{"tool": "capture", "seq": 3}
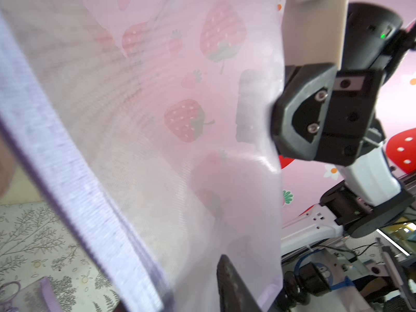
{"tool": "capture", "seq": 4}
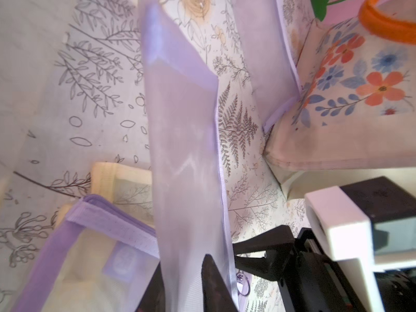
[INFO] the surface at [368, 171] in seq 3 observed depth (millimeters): 304
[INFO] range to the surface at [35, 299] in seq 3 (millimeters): 202
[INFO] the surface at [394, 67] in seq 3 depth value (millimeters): 178
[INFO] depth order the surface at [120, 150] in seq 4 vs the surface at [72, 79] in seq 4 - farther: surface at [120, 150] in seq 4
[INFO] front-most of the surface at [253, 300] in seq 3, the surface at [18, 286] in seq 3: surface at [253, 300] in seq 3
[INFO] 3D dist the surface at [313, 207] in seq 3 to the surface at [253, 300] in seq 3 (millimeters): 442
